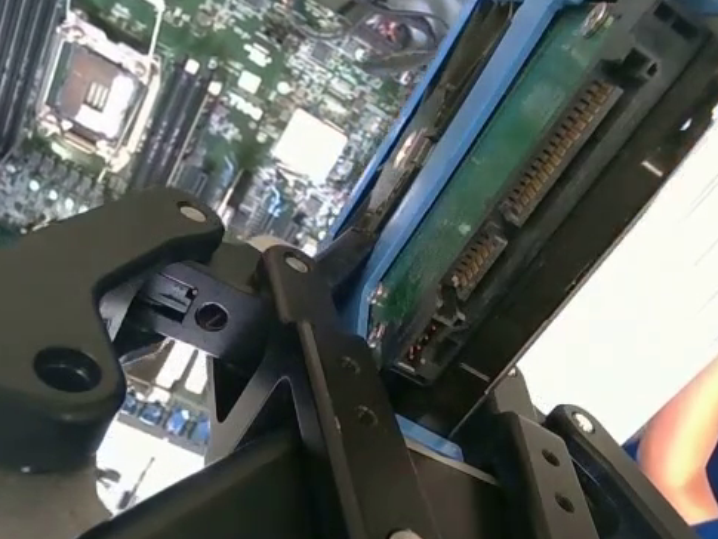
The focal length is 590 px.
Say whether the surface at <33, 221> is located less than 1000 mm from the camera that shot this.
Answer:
Yes
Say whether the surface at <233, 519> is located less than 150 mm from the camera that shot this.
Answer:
Yes
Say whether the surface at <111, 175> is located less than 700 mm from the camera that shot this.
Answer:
Yes
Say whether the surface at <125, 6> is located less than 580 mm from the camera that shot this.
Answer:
Yes
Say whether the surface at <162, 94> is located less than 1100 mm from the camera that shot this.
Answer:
Yes
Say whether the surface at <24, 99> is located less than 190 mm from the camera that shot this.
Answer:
No
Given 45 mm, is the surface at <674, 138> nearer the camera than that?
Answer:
No
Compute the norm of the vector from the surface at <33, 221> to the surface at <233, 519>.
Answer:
518 mm
